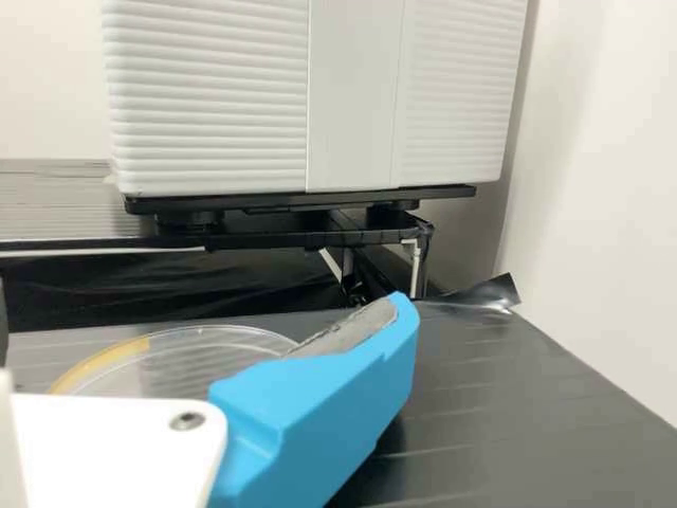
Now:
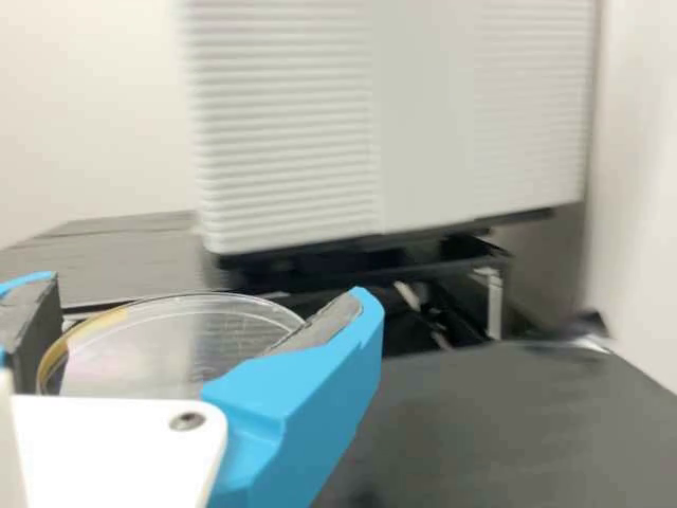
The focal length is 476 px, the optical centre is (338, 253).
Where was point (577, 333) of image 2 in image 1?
[490, 298]
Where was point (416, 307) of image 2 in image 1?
[338, 276]
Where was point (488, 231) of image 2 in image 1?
[416, 205]
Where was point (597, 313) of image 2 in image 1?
[510, 279]
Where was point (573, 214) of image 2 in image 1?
[493, 193]
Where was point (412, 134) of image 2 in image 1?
[348, 92]
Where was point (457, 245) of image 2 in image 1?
[385, 214]
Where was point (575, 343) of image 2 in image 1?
[488, 306]
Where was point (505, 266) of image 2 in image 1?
[429, 237]
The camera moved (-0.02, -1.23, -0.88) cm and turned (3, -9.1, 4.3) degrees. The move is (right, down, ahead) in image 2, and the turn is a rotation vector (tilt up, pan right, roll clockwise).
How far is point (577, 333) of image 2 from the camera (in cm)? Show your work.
In image 1: (490, 298)
Lens distortion: small
Without the rotation = (490, 298) rotated by (-3, 9.1, -4.3) degrees = (584, 312)
Disparity in y = 312 - 333 = -21 px
Pixels from centre = 312 - 253 = 59 px
Depth = (focal length * move down - pixels from centre * move ahead) / disparity = (476 * (-1.23) - 59 * (-0.88)) / (-21) = (-585.48 - (-51.92)) / (-21) = -533.56 / (-21) = 25.4 cm
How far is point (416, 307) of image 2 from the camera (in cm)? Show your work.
In image 1: (338, 276)
Lens distortion: small
Without the rotation = (338, 276) rotated by (-3, 9.1, -4.3) degrees = (417, 299)
Disparity in y = 299 - 307 = -8 px, too small to triangulate
Depth ≈ 71.7 cm
